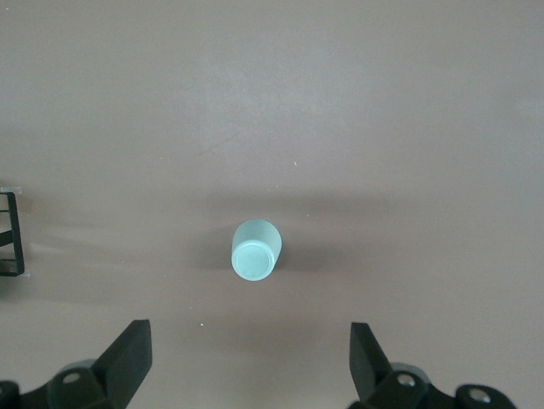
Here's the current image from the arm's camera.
the point at (258, 218)–the point at (174, 210) distance (millimeters): 129
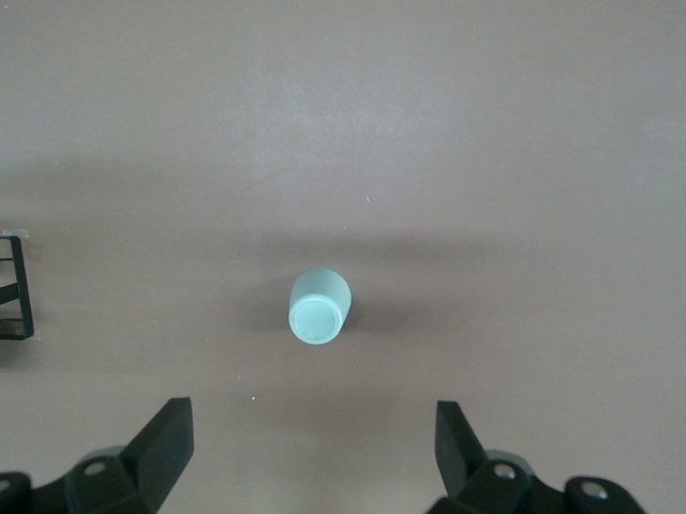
the point at (474, 170)–the point at (415, 470) distance (millimeters): 407
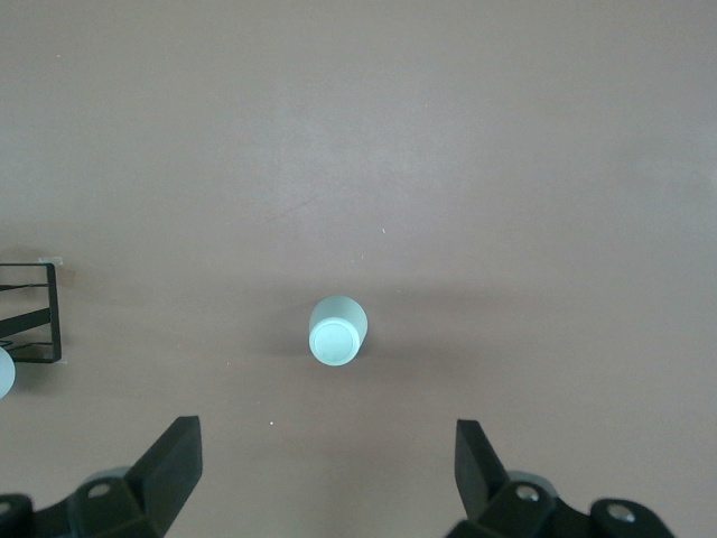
the point at (536, 416)–the point at (276, 326) distance (millimeters): 370
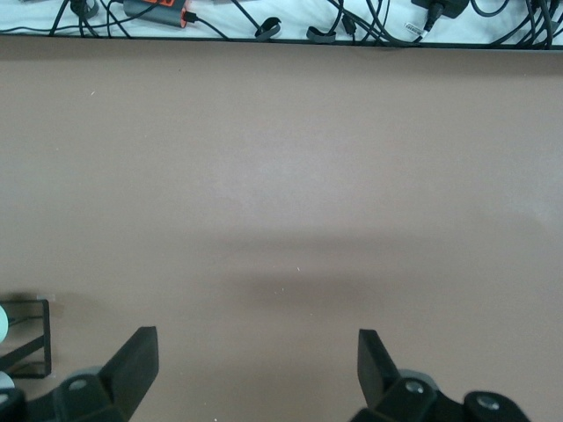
the point at (344, 210)–the point at (332, 344) distance (millimeters): 228
